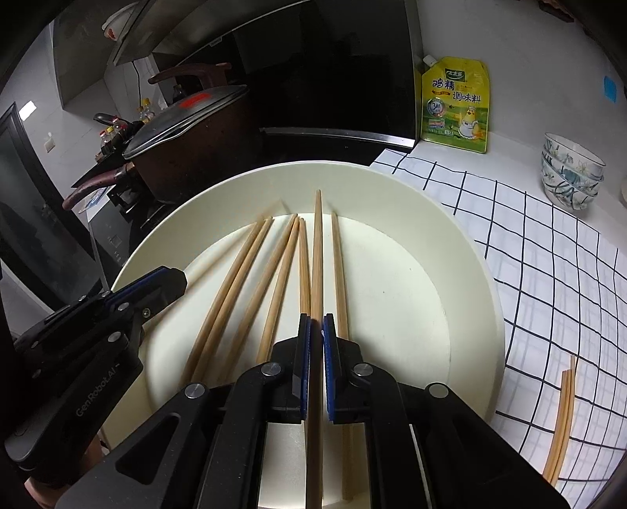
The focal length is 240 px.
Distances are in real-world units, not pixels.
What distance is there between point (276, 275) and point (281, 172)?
0.099m

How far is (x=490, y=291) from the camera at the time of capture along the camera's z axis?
0.101m

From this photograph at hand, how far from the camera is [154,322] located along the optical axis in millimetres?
201

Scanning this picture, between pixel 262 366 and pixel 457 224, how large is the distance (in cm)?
13.6

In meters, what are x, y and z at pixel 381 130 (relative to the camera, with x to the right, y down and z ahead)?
(0.121, -0.251, 0.379)

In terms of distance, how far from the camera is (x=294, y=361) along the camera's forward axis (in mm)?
86

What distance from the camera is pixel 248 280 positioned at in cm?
20.8

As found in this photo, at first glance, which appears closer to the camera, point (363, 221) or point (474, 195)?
point (363, 221)

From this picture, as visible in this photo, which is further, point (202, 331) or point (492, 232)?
point (492, 232)

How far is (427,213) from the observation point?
0.155 metres

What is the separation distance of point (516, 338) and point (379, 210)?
0.170 meters

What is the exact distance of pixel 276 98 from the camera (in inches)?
17.34

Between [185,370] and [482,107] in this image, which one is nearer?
[185,370]

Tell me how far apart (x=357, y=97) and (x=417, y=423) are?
1.507ft

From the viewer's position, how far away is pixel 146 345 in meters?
0.186

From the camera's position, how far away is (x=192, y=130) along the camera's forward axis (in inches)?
7.78

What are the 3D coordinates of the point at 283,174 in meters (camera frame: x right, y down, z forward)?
(-0.030, -0.089, 0.218)

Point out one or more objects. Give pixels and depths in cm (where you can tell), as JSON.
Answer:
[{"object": "yellow seasoning pouch", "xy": [456, 105], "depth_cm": 29.3}, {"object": "checked cloth", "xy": [549, 255]}]
